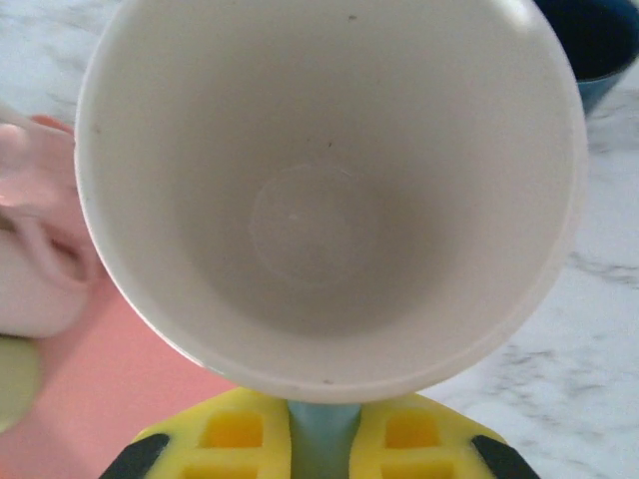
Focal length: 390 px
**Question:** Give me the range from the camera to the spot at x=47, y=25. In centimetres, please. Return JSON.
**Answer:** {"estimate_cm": 48.4}

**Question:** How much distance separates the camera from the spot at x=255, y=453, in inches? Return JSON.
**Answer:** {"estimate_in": 2.3}

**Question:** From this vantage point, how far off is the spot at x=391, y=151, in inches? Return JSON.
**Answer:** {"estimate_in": 4.4}

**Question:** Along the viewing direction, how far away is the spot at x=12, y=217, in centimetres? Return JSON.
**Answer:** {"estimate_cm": 28.0}

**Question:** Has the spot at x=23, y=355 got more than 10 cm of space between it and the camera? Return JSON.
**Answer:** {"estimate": true}

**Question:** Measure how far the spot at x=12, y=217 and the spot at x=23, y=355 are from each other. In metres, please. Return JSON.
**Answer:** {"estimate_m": 0.122}

